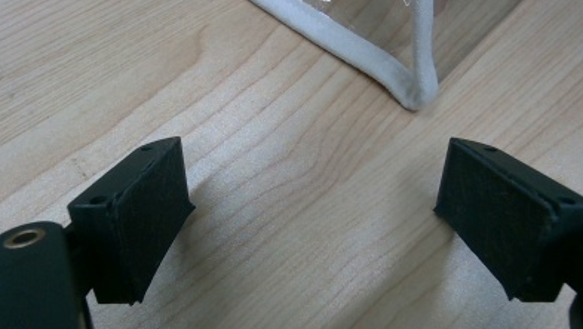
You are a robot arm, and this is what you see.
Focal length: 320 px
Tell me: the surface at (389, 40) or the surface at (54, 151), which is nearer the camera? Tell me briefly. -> The surface at (54, 151), it seems.
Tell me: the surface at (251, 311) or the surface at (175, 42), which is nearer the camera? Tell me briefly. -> The surface at (251, 311), it seems.
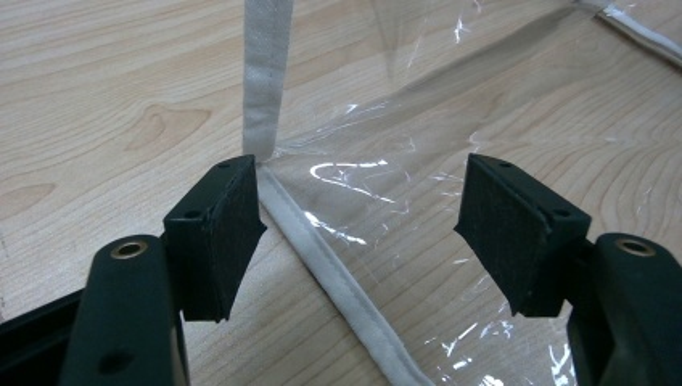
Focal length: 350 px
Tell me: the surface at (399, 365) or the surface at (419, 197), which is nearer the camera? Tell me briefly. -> The surface at (399, 365), it seems.
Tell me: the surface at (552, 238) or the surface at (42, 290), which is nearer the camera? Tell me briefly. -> The surface at (552, 238), it seems.
